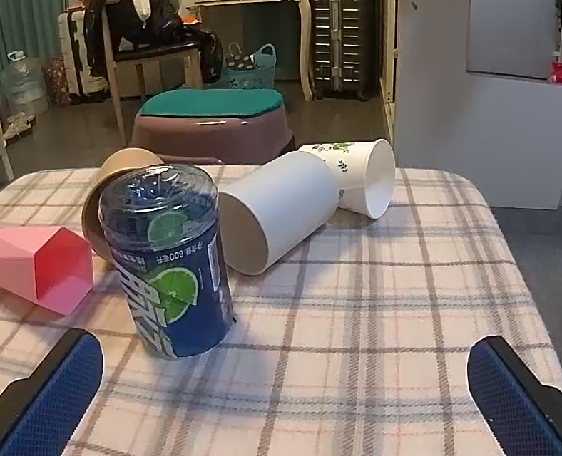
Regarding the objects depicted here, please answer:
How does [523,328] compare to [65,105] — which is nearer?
[523,328]

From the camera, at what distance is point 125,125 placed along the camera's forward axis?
2209mm

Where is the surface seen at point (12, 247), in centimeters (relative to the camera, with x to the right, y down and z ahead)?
(-20.4, 1.7, 29.0)

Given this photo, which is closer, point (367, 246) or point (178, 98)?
point (367, 246)

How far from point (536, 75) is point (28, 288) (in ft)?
4.787

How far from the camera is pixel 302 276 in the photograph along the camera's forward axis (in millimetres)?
340

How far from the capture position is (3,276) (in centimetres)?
30.0

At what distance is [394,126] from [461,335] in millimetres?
1104

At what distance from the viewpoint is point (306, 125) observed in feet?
6.879

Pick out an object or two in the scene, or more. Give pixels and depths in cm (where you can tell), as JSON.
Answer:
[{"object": "blue printed cup", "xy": [167, 261], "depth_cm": 23.4}, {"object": "brown paper cup", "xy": [115, 169]}, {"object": "pink faceted cup", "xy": [38, 261], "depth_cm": 28.0}, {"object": "white leaf-print cup", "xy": [354, 174], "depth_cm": 36.9}]

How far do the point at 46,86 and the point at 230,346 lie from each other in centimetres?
313.8

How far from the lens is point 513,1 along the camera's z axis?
1.135 meters

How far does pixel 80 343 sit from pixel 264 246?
22.0cm

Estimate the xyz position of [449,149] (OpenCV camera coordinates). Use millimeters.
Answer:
(524, -241, 1280)

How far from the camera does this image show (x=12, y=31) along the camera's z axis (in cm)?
294.5

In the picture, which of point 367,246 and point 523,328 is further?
point 367,246

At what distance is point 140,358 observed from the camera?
10.79 inches

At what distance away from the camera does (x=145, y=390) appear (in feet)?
0.827
